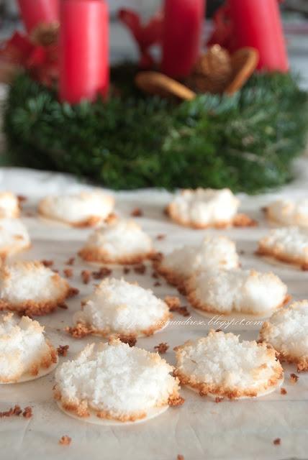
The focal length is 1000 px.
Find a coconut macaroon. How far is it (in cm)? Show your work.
Location: (115, 383)
Edge pixels: (56, 383), (177, 383)
Size in the image = 177 - 56 = 121 px
Actual size ≈ 5.0 cm
Distance from the camera = focal length * actual size / size in the image = 1000 * 5.0 / 121 = 41.3 cm
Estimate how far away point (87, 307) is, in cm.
47.1
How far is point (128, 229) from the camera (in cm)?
54.4
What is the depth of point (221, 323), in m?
0.476
